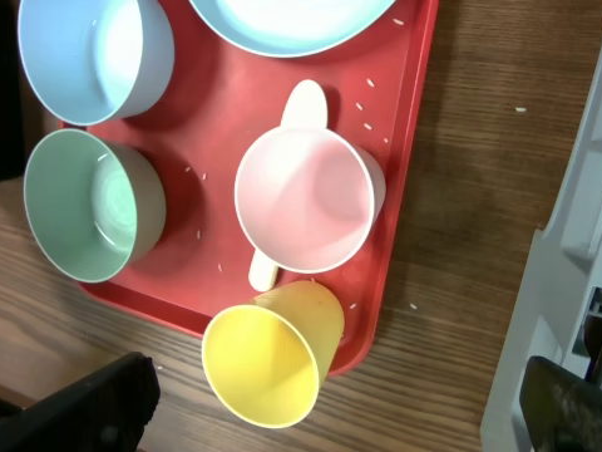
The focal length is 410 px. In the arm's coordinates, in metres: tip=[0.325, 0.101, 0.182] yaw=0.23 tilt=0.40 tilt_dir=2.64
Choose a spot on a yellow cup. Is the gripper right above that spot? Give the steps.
Yellow cup: pixel (270, 339)
Going straight down, the gripper lands at: (421, 232)
Gap right in the image ≈ -0.100 m
Gap up in the image ≈ -0.078 m
Image right, in the arm's axes = (cos(yaw), sin(yaw)) = (cos(0.23), sin(0.23)) = (0.974, 0.228)
Image up, in the arm's axes = (-sin(yaw), cos(yaw)) = (-0.228, 0.974)
Move = gap right · image right + gap up · image up = -0.100 · (0.974, 0.228) + (-0.078) · (-0.228, 0.974) = (-0.080, -0.099) m
Goal = tip + move = (0.325, 0.101) + (-0.080, -0.099) = (0.245, 0.002) m
Length of the move = √((-0.080)² + (-0.099)²) = 0.127 m
Lined up (within 0.02 m)? 0.127 ≥ 0.02, so no
